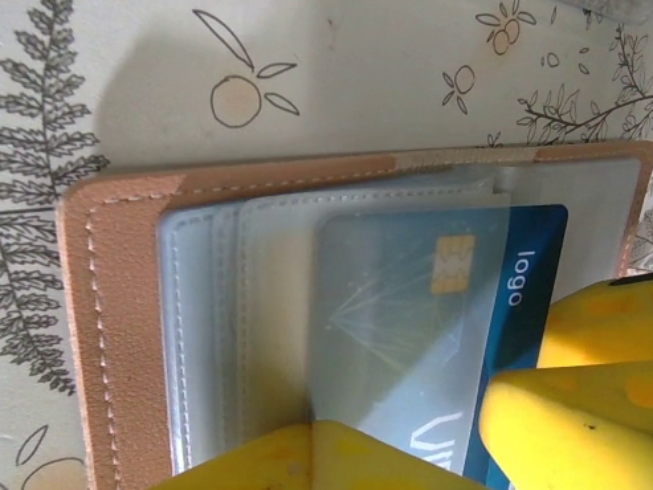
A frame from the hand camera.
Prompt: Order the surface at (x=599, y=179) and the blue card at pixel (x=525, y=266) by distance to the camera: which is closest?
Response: I'd say the blue card at pixel (x=525, y=266).

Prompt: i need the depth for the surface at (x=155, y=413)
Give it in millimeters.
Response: 80 mm or so.

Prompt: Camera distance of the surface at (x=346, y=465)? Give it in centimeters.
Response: Close to 7.3 cm.

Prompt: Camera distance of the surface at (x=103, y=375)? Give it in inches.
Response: I'd estimate 2.9 in.

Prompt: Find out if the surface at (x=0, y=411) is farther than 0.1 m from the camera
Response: no

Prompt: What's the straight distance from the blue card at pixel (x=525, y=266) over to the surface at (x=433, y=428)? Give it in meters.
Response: Just about 0.040 m.

